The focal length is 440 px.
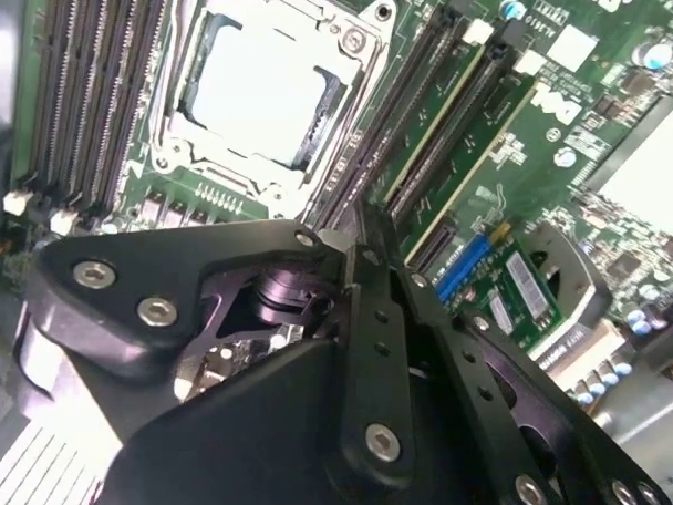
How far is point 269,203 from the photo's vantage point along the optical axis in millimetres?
195

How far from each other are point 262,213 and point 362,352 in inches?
5.26

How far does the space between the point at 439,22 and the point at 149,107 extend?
0.386ft

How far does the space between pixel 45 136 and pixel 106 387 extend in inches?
6.35

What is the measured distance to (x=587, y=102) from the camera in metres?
0.168

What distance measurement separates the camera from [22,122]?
18.4 cm

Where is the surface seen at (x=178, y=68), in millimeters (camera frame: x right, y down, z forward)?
(-60, -70, 166)

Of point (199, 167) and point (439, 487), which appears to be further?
point (199, 167)

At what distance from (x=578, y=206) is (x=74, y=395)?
19.7cm

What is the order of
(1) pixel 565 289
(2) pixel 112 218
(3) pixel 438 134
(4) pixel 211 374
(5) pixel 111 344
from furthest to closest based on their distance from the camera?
1. (4) pixel 211 374
2. (2) pixel 112 218
3. (3) pixel 438 134
4. (1) pixel 565 289
5. (5) pixel 111 344

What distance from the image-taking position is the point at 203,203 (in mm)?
200

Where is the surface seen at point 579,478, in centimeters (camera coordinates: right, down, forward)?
(4.7, 4.4, 8.4)

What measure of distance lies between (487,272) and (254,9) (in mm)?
136

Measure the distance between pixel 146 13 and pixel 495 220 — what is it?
163 millimetres

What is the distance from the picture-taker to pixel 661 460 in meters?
0.209

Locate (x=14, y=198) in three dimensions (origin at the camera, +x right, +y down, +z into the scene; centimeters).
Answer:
(-13.8, -2.3, 18.6)

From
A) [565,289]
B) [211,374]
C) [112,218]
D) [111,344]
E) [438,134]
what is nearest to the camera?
[111,344]

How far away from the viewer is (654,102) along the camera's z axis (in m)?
0.166

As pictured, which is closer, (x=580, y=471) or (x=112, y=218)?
(x=580, y=471)

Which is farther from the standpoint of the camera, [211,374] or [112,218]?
[211,374]

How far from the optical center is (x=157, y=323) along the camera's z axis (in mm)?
69

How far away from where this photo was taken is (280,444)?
0.206ft

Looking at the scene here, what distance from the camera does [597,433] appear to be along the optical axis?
94 mm
